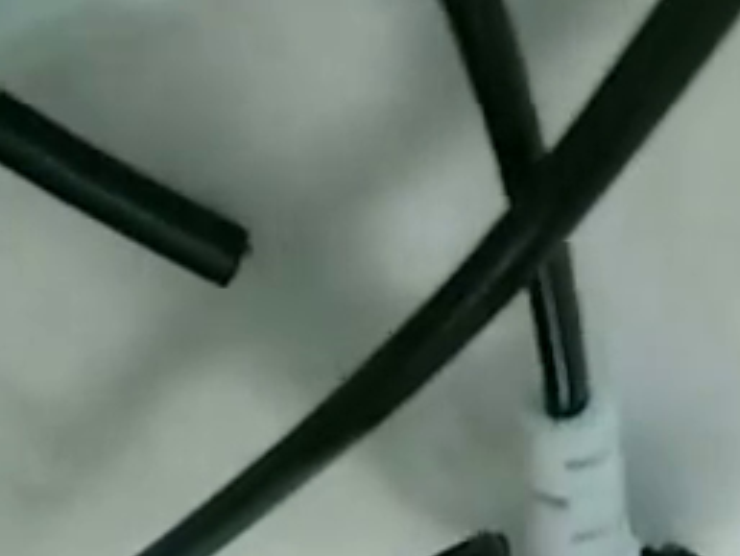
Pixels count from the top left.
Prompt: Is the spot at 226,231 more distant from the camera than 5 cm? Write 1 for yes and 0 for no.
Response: 1

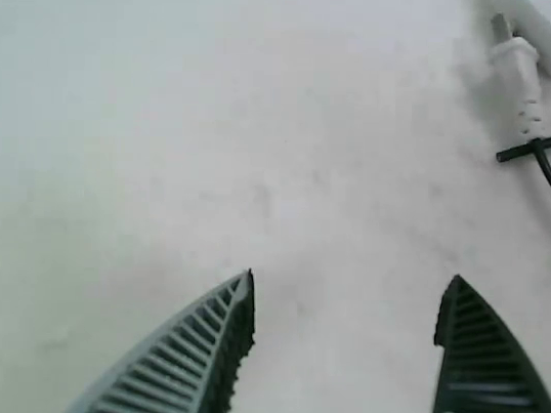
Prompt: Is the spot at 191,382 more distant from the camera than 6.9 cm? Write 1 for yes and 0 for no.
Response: 1

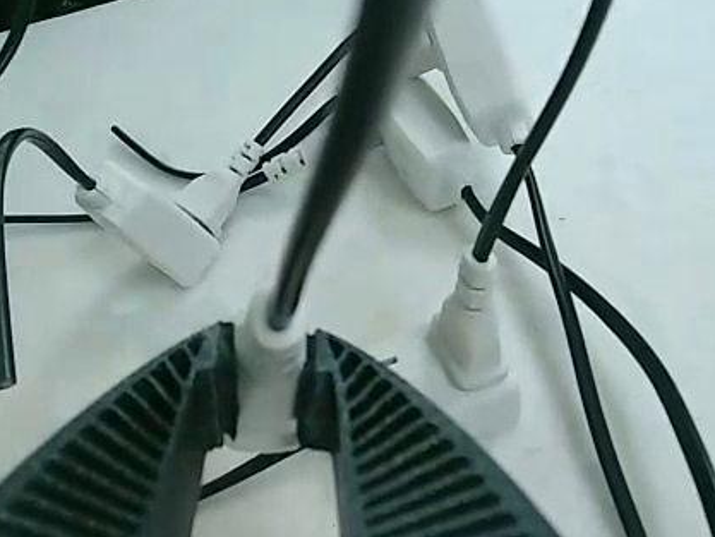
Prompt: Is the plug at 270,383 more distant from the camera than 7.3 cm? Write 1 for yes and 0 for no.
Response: 1

